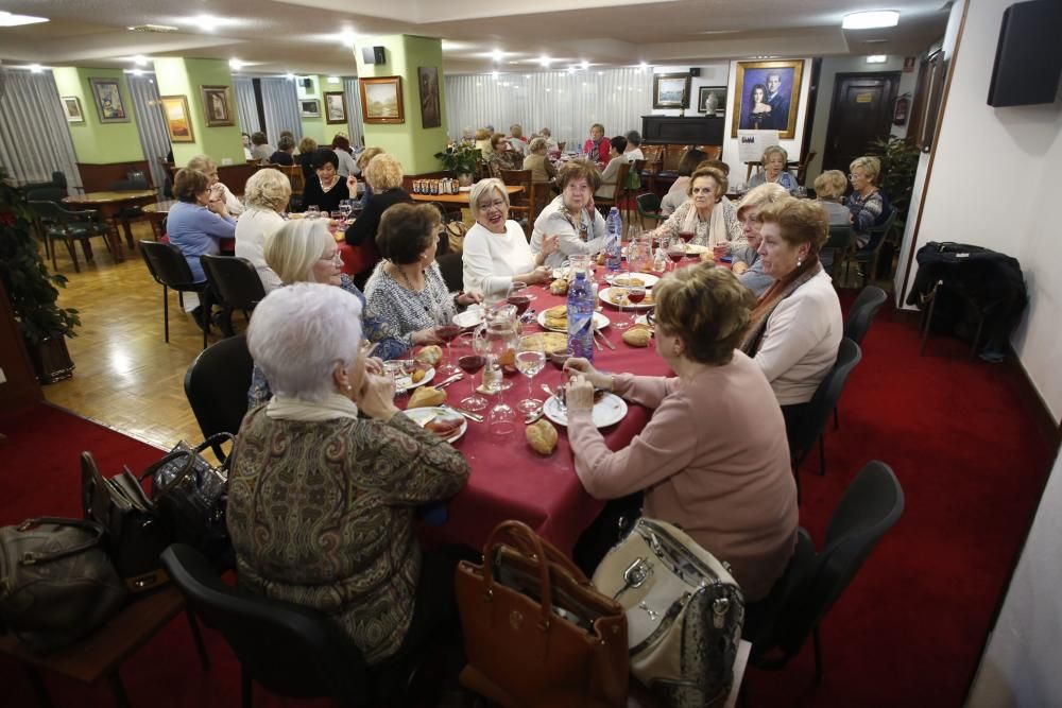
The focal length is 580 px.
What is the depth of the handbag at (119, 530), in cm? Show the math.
Edge pixels: (85, 451), (160, 585)
Real span ≈ 43.8 cm
Apparent span = sqrt((160 - 85)^2 + (585 - 451)^2) = 154 px
Depth = focal length * real span / apparent span = 580 * 43.8 / 154 = 165.0 cm
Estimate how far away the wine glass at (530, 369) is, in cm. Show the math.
Edge pixels: (525, 335), (529, 419)
Real span ≈ 27.7 cm
Apparent span = sqrt((529 - 525)^2 + (419 - 335)^2) = 84 px
Depth = focal length * real span / apparent span = 580 * 27.7 / 84 = 191.3 cm
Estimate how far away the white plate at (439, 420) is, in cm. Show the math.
Edge pixels: (408, 408), (461, 438)
Real span ≈ 18.6 cm
Apparent span = sqrt((461 - 408)^2 + (438 - 408)^2) = 61 px
Depth = focal length * real span / apparent span = 580 * 18.6 / 61 = 176.9 cm
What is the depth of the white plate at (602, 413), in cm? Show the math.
Edge pixels: (543, 413), (628, 410)
Real span ≈ 27.0 cm
Apparent span = sqrt((628 - 543)^2 + (413 - 410)^2) = 85 px
Depth = focal length * real span / apparent span = 580 * 27.0 / 85 = 184.2 cm
